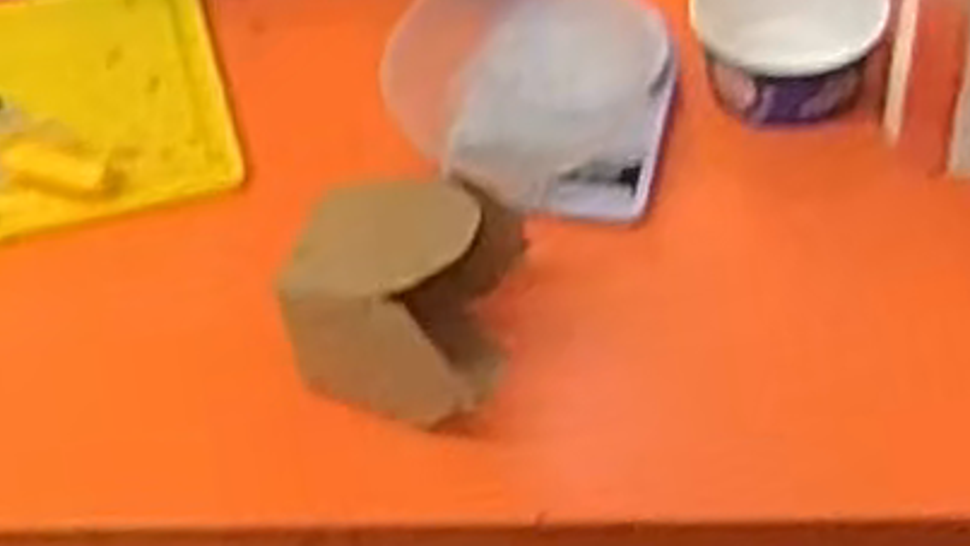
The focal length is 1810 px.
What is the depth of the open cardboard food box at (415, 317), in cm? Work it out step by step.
Opposite edges: (415, 174), (417, 428)
Real size ≈ 14.6 cm
Apparent size = √((417 - 415)² + (428 - 174)²) = 254 px
Depth = focal length · real size / apparent size = 1810 · 14.6 / 254 = 104.0 cm
